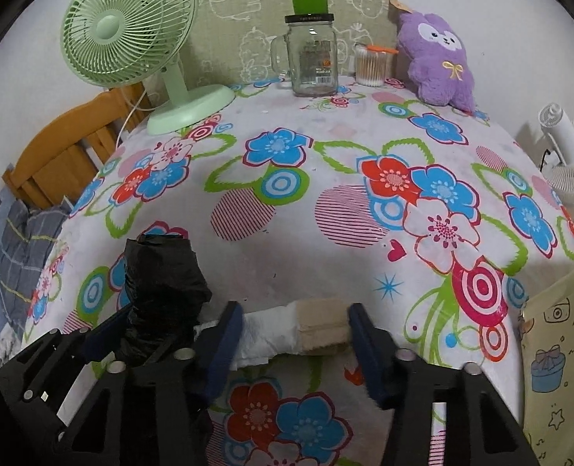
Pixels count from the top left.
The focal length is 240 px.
Input: The white-and-tan roll at pixel column 297, row 329 is how far from the camera? (Unit: mm) Answer in a sentence.
Output: That's 109 mm.
Input: Which has the larger depth value, the spot at pixel column 312, row 131 or the spot at pixel column 128, row 363? Answer in a sentence.
Output: The spot at pixel column 312, row 131 is the more distant one.
Input: I want to know how far the spot at pixel column 249, row 389 is from the camera. (Unit: mm) Answer in a sentence.
Output: The camera is 109 mm from the spot at pixel column 249, row 389.
Input: Along the viewing direction, how far away is the spot at pixel column 259, row 284? (Unit: mm) Answer in a sentence.
Output: The camera is 149 mm from the spot at pixel column 259, row 284.
Input: Find which of the spot at pixel column 100, row 171 and the spot at pixel column 256, row 210 lies farther from the camera. Answer in a sentence.
Output: My answer is the spot at pixel column 100, row 171.
